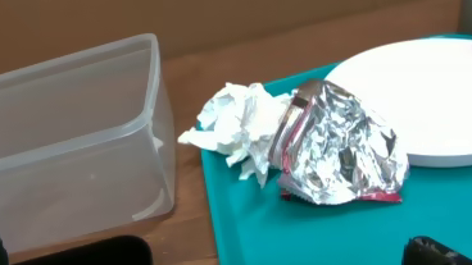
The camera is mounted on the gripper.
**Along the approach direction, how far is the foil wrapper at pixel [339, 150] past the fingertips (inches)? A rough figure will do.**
7 inches

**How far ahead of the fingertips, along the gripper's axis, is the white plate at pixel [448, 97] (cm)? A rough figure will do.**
26 centimeters

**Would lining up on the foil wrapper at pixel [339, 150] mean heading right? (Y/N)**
Y

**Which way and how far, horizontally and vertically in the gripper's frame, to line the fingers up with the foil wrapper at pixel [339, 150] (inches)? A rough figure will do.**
4 inches right / 4 inches down

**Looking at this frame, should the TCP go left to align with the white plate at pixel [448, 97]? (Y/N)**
N

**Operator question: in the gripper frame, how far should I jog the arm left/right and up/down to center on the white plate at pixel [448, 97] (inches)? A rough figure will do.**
8 inches right / 3 inches down

